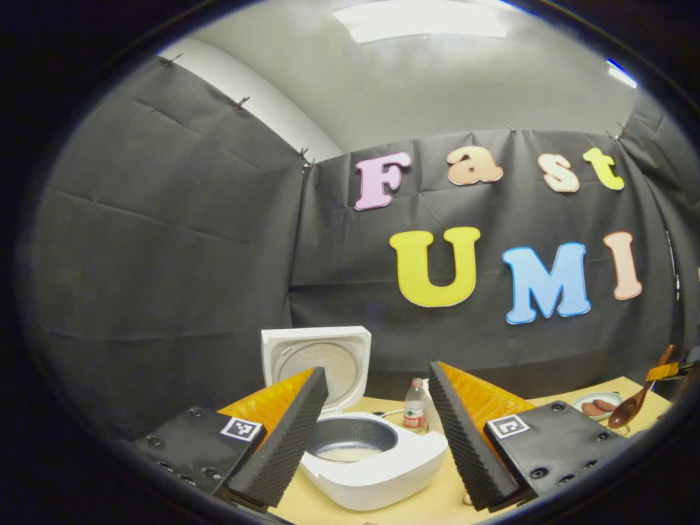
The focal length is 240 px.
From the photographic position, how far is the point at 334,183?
4.061 ft

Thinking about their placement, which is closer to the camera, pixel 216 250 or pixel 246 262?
pixel 216 250

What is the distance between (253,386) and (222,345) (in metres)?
0.264

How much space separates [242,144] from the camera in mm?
898

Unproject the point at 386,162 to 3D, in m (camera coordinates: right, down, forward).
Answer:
(0.173, -0.587, 1.095)

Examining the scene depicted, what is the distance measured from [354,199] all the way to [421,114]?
1.913 m

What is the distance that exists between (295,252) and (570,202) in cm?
134.6

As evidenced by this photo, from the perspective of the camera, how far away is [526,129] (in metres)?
0.721

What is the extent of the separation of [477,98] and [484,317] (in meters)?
2.385

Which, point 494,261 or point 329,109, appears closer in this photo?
point 494,261

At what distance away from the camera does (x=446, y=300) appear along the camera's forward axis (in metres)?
0.788

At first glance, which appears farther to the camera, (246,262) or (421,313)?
(246,262)

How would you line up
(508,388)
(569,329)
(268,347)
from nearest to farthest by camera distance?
(268,347) → (569,329) → (508,388)

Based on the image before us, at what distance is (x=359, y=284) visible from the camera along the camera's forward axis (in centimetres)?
97.8

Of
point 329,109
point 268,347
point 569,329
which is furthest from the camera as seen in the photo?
point 329,109

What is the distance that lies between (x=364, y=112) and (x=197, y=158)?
226.8 cm

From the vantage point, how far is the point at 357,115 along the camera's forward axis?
2.258m

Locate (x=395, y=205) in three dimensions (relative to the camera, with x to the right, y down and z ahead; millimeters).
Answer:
(200, -289, 1001)

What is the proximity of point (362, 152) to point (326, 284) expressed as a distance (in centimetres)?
87.9

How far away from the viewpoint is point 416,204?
94.7 cm

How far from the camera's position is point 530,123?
149.3cm

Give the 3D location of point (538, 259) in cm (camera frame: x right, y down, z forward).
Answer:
(68.0, -1.6, 64.3)

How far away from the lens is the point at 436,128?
7.163ft
